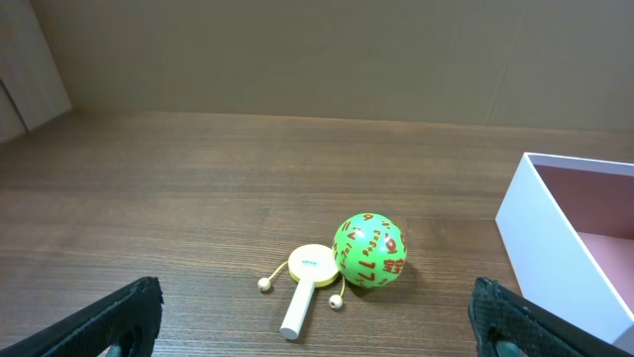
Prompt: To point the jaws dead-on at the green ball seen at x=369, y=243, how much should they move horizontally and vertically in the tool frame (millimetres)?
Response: right: 43 mm / down: 91 mm

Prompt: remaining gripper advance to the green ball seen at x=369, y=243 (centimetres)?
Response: 14 cm

